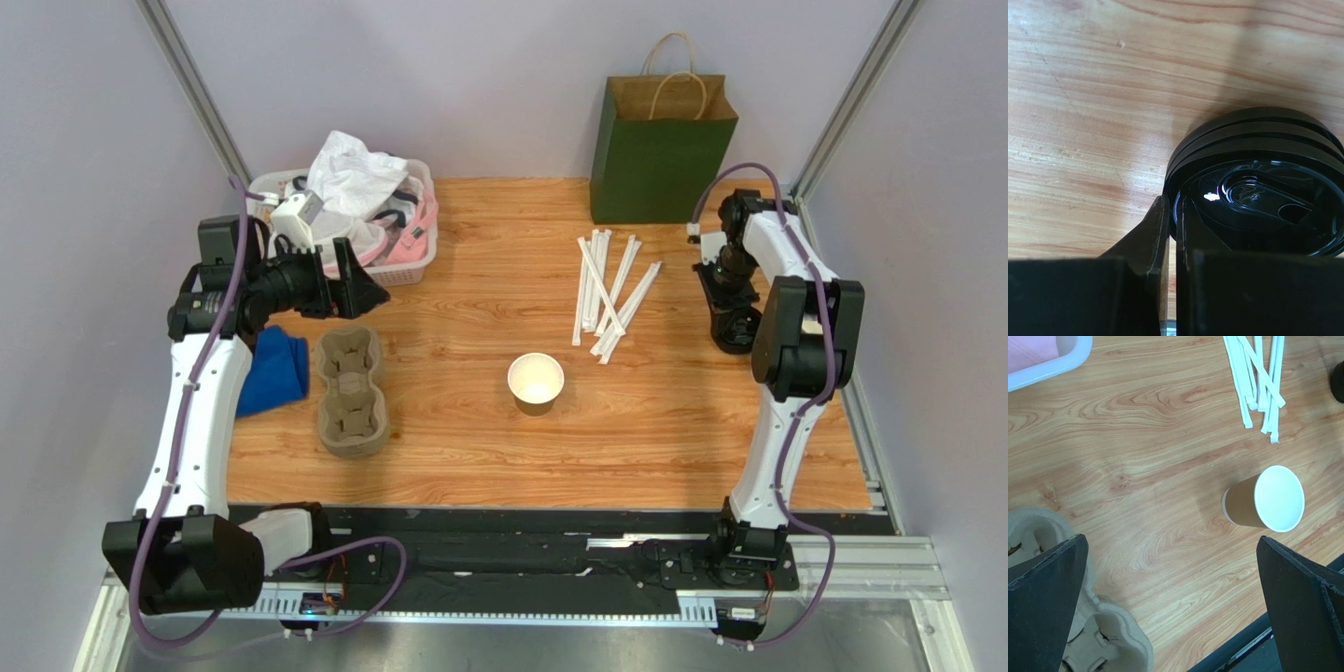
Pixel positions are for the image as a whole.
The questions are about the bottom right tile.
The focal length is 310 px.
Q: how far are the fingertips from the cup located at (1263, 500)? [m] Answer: It measures 0.273 m.
